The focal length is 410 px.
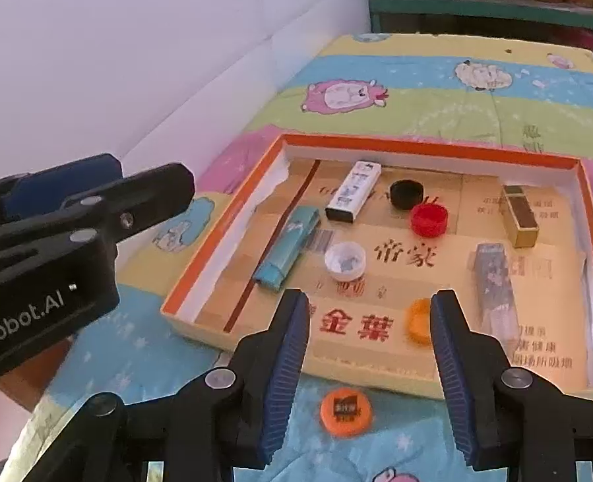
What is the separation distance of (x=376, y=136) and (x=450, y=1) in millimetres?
633

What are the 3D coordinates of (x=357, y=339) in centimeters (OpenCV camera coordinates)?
(4.0, 6.7, 26.9)

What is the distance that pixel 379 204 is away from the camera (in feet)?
1.163

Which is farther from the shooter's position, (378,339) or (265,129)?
(265,129)

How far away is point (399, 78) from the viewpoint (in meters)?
0.537

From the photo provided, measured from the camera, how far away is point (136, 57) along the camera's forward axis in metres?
0.340

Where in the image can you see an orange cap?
(421,321)

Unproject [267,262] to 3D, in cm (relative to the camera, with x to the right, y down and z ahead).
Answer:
(-2.3, 1.7, 31.6)

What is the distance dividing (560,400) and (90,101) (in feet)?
1.207

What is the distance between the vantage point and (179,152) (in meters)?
0.424

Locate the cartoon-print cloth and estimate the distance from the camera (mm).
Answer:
[545,87], 456 mm

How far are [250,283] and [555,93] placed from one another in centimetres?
46.3

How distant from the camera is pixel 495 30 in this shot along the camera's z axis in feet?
3.740

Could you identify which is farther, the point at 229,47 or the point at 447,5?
the point at 447,5

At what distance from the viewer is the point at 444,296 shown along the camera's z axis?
0.366ft

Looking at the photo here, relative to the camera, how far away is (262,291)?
31.6 centimetres

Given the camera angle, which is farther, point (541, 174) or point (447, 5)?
point (447, 5)

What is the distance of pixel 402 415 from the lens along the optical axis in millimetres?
225

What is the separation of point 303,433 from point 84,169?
189 millimetres
